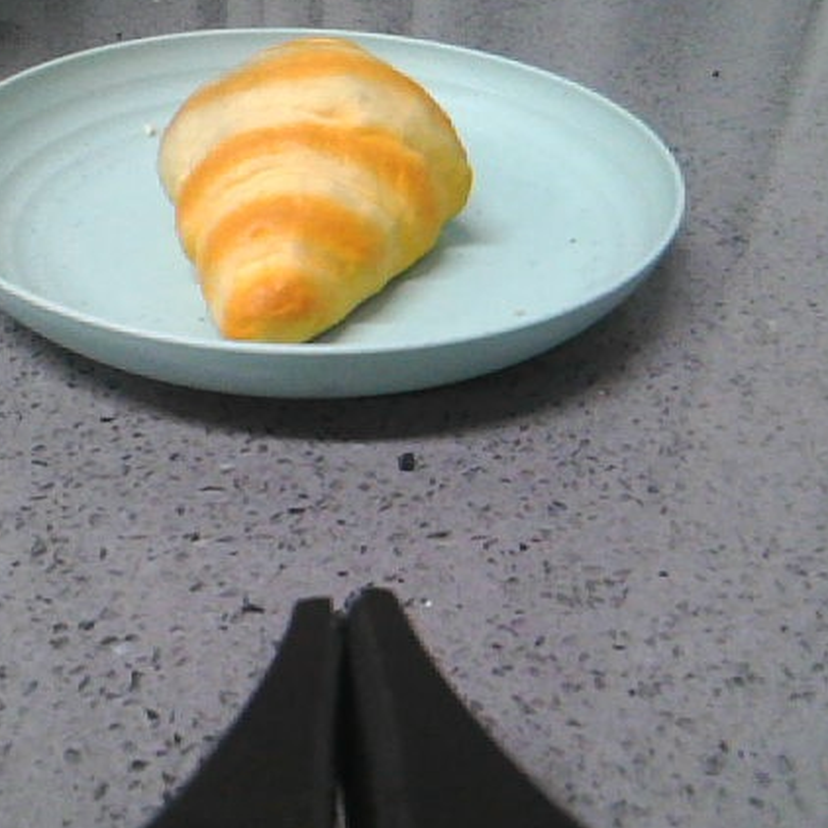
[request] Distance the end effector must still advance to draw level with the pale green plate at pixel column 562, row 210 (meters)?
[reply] Still 0.189 m.
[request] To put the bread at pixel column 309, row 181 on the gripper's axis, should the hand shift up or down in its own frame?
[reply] It's up.
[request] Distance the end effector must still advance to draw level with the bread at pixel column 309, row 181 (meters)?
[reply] Still 0.132 m.
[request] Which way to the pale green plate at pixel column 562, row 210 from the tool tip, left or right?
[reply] I'm going with right.
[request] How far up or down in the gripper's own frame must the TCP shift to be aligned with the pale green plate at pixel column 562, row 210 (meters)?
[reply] Shift 0.025 m up.
